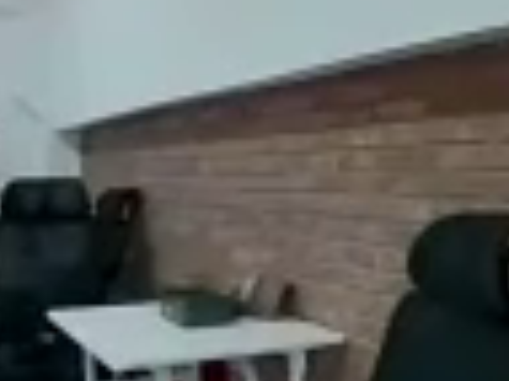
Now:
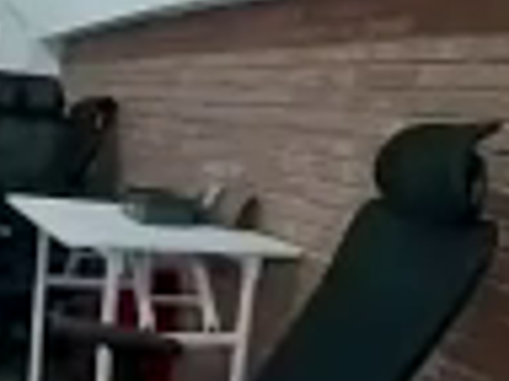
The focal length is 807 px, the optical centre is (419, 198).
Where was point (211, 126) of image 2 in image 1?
[238, 213]
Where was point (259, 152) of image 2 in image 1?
[290, 239]
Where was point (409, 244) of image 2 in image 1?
[455, 337]
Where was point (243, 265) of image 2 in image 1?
[289, 359]
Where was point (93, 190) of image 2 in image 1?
[130, 289]
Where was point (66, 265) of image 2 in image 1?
[114, 376]
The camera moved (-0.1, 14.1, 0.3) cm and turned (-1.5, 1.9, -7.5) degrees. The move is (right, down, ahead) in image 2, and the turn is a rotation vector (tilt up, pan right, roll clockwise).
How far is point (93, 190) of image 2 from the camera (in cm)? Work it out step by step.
Match in image 1: (130, 289)
Lens distortion: too large to triangulate
Depth by eye: about 355.8 cm
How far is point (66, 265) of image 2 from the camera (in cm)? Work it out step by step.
Match in image 1: (114, 376)
Lens distortion: too large to triangulate
Depth by eye: about 256.7 cm
